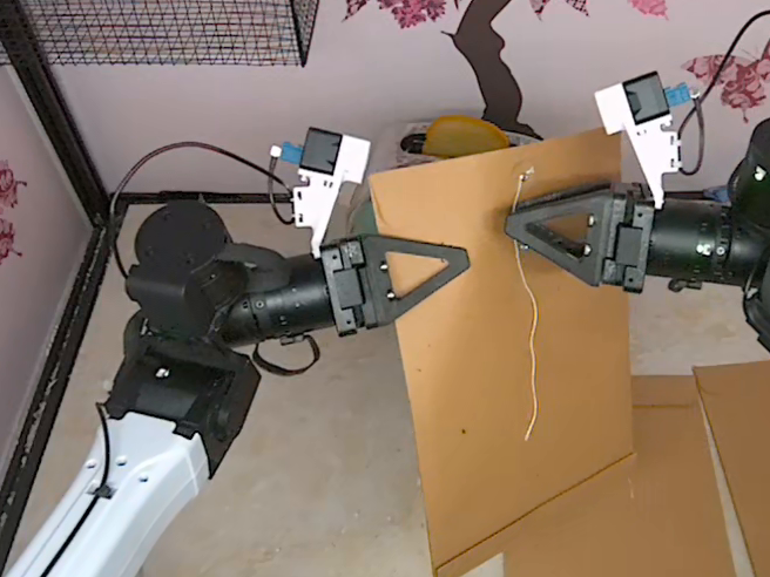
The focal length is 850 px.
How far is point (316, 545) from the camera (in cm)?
91.2
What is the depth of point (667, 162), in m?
0.601
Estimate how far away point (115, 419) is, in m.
0.536
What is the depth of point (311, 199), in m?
0.611
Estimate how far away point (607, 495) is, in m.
0.936
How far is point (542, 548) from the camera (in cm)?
90.7
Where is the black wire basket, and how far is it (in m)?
(85, 2), 1.224 m
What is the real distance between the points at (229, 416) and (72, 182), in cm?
78.1
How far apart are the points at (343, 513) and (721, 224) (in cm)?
55.0
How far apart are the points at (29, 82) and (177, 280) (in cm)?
70.0
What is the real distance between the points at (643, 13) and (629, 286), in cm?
60.5
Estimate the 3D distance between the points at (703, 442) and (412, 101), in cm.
57.9
